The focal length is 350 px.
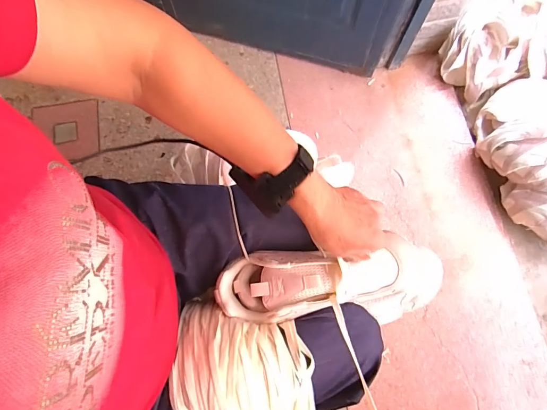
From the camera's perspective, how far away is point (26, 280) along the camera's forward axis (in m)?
0.158

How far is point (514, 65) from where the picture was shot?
3.154ft

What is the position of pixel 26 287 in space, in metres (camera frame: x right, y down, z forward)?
(-0.112, 0.038, 0.157)

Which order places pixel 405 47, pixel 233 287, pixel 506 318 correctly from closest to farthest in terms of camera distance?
1. pixel 233 287
2. pixel 506 318
3. pixel 405 47

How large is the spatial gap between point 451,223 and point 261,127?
0.807 meters

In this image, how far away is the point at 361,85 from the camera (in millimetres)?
1041

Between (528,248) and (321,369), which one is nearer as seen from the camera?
(321,369)

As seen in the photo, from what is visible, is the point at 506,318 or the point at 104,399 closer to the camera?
the point at 104,399

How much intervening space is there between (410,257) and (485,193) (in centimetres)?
66.3

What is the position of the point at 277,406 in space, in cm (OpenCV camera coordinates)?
(0.4, 22.9, 39.6)

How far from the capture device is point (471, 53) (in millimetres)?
943

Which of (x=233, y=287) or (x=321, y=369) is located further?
(x=233, y=287)

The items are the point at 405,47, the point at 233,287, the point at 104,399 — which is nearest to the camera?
the point at 104,399

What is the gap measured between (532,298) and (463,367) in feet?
0.883

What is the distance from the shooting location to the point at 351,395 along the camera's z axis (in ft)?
1.468

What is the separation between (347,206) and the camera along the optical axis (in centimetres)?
35.1

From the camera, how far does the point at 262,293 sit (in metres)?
0.422

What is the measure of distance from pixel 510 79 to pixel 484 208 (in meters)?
0.379

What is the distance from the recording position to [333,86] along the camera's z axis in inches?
40.52

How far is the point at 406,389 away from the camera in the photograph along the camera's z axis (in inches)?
32.24

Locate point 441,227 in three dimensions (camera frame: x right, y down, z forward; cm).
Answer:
(44.2, 5.8, 92.0)

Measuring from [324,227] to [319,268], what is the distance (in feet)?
0.336

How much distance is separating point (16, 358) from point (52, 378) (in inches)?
0.89
